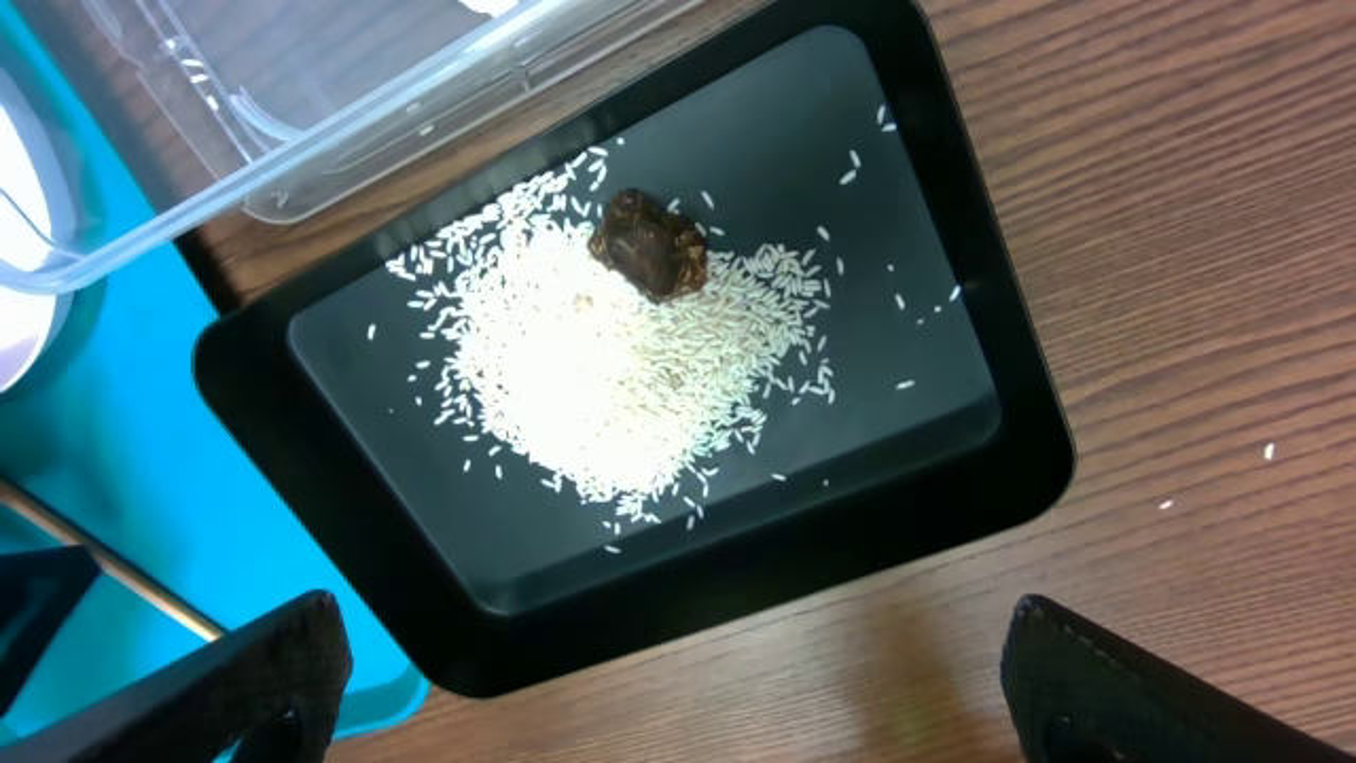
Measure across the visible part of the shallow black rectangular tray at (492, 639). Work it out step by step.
Real span ≈ 27.3 cm
Edges: (272, 478), (997, 228)
Span in pixels = √((997 - 272)² + (478 - 228)²) = 767 px
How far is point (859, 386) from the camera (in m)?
0.27
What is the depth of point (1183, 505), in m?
0.27
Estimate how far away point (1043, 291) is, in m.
0.25
